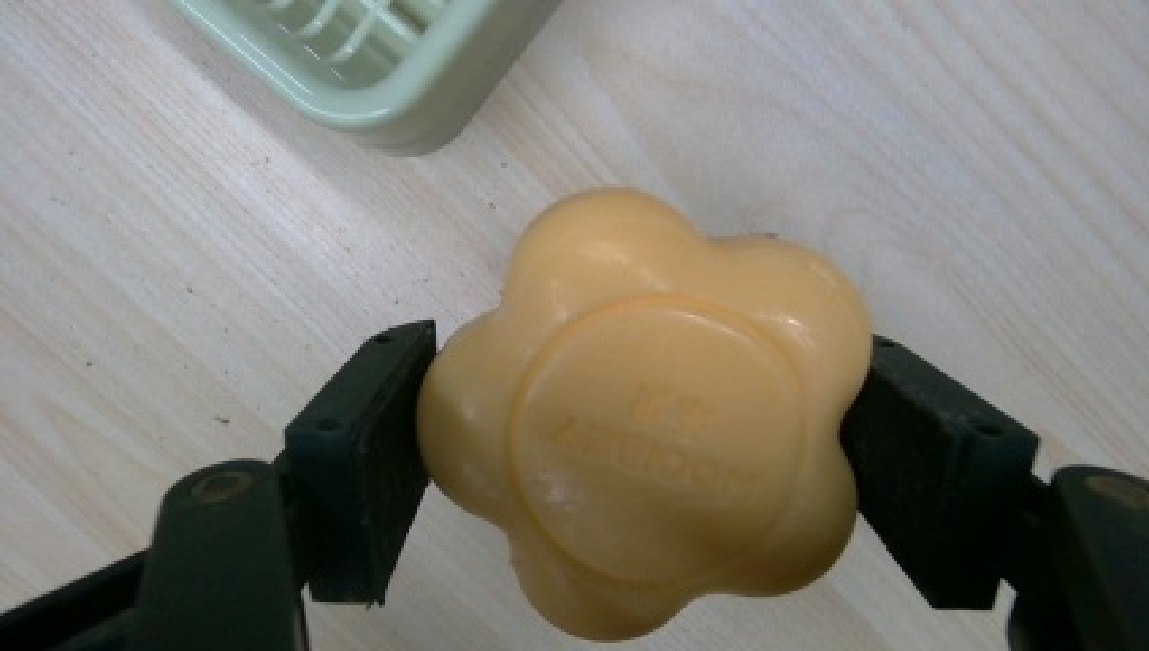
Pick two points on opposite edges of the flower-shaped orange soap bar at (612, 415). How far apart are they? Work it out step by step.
Real size ~ 6.0 cm
Endpoints: (439, 357), (855, 496)
Apparent size = sqrt((855 - 439)**2 + (496 - 357)**2) = 439 px
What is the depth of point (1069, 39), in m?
0.139
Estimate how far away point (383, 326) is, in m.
0.160
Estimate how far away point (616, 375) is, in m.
0.071
